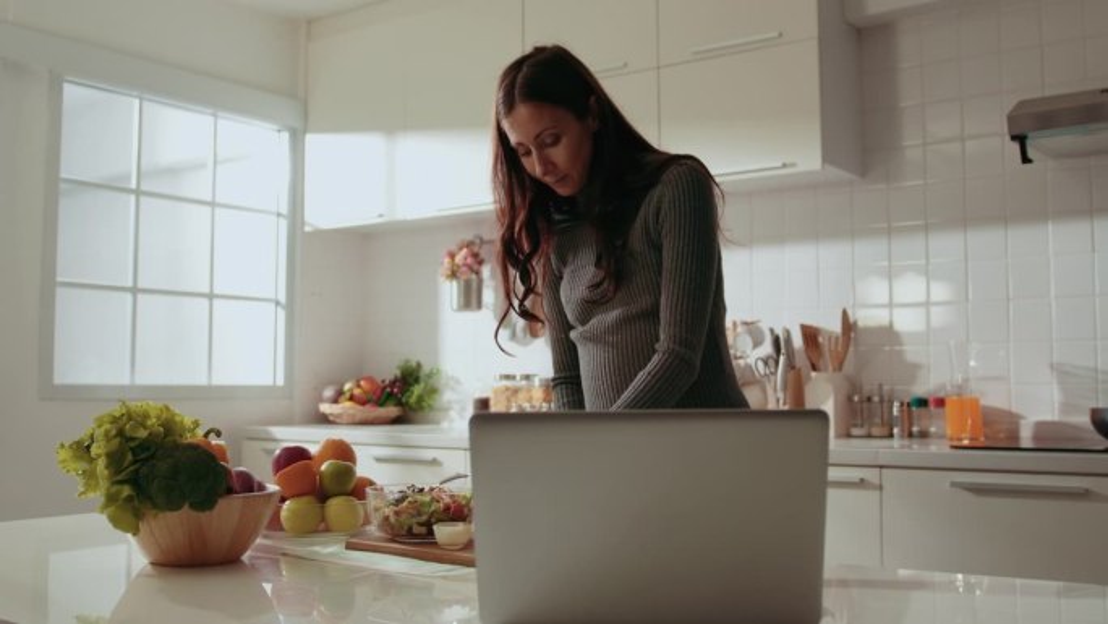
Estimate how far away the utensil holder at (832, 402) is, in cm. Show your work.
Opposite edges: (833, 372), (833, 437)
True span ≈ 19.2 cm
Apparent span = 437 − 372 = 65 px
Focal length ≈ 1090 px
Distance from the camera = focal length × true span ÷ apparent span = 1090 × 19.2 ÷ 65 = 322.0 cm
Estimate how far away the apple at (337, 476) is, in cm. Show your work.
Opposite edges: (318, 476), (357, 476)
True span ≈ 5.9 cm
Apparent span = 357 − 318 = 39 px
Distance from the camera = focal length × true span ÷ apparent span = 1090 × 5.9 ÷ 39 = 164.9 cm
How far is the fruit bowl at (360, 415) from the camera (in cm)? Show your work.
Opposite edges: (320, 412), (403, 413)
True span ≈ 32.5 cm
Apparent span = √((403 − 320)² + (413 − 412)²) = 83 px
Distance from the camera = focal length × true span ÷ apparent span = 1090 × 32.5 ÷ 83 = 426.8 cm
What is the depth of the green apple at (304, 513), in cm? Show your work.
Opposite edges: (279, 515), (323, 515)
True span ≈ 6.6 cm
Apparent span = 323 − 279 = 44 px
Distance from the camera = focal length × true span ÷ apparent span = 1090 × 6.6 ÷ 44 = 163.5 cm
